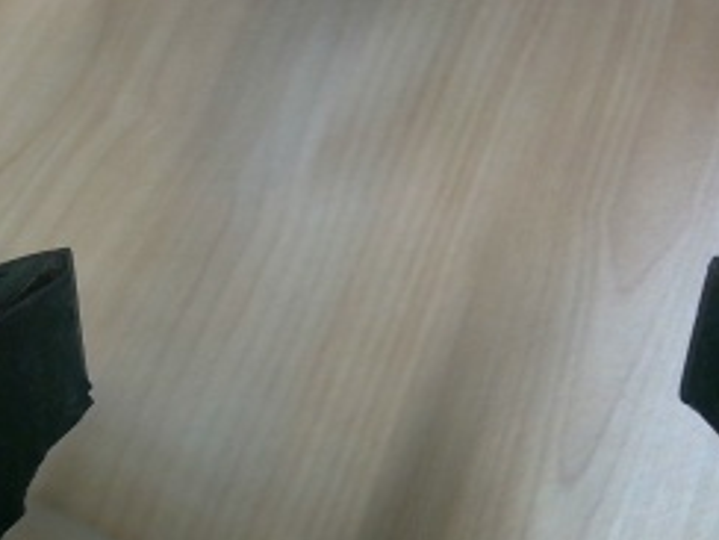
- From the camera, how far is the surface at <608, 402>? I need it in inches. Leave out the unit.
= 7.3
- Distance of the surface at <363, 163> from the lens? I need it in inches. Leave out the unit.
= 8.6
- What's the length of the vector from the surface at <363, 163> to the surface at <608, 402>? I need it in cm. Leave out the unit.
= 10.6
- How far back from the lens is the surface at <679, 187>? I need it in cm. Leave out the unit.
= 20.4
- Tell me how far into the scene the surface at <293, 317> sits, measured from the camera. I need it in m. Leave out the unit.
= 0.204
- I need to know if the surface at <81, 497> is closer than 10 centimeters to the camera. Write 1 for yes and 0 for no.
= 0
